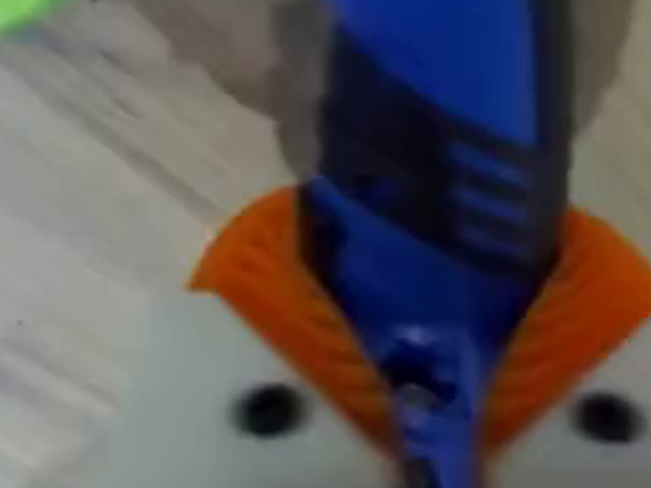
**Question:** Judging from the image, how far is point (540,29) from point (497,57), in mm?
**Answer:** 9 mm

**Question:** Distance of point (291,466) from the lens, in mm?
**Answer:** 129 mm

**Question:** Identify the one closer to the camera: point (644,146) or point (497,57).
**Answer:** point (497,57)

